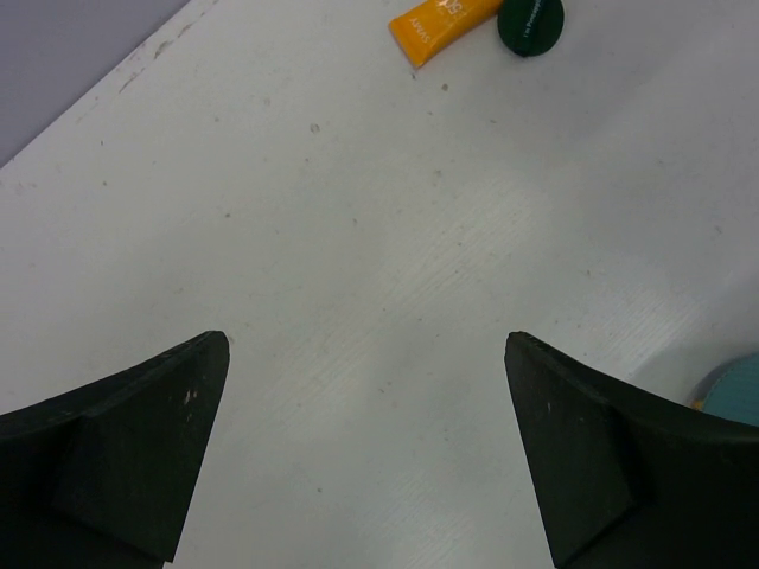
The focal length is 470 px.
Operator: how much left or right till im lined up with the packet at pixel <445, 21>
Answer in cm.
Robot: 5.4cm to the right.
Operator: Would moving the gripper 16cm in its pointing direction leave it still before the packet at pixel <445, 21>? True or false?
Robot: True.
